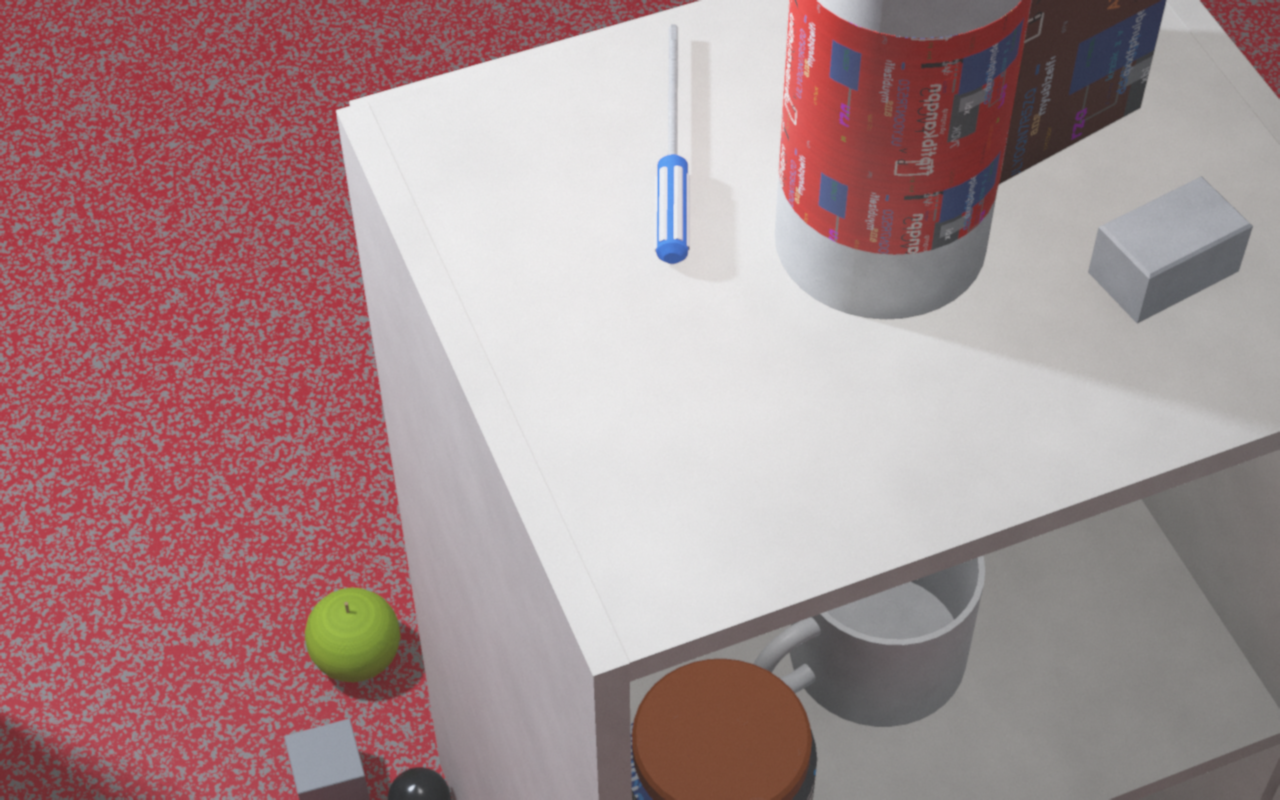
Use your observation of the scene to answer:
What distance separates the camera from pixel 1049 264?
3.050 ft

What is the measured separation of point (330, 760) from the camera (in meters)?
1.414

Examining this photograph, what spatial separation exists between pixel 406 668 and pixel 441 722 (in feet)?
0.458

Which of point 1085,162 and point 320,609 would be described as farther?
point 320,609

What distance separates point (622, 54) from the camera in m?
1.005

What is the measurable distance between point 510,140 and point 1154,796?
604 mm

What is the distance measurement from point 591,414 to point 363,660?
24.36 inches

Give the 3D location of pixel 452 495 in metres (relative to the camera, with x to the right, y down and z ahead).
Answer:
(-0.084, 0.043, 1.014)

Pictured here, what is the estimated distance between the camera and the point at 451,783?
4.683 feet

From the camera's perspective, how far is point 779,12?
40.17 inches

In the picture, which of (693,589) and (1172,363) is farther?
(1172,363)

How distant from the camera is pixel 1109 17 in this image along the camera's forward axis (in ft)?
3.000

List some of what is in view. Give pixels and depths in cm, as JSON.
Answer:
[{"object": "block", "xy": [1169, 249], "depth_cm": 89.4}, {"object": "cube", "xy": [327, 763], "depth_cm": 141.3}]

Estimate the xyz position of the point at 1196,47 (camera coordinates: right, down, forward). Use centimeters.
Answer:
(24.7, -15.6, 100.5)

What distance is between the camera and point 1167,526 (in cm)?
119.2

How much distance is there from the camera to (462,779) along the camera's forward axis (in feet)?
4.449

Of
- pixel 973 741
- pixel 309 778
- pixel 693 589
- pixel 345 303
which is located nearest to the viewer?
pixel 693 589

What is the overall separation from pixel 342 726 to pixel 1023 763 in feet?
1.607
